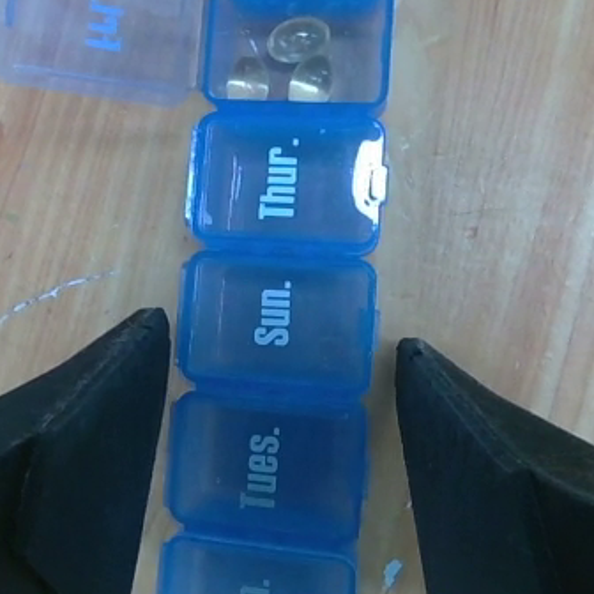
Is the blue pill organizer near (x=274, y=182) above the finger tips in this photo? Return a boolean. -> True
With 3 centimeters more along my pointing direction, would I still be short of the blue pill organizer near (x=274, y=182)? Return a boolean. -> False
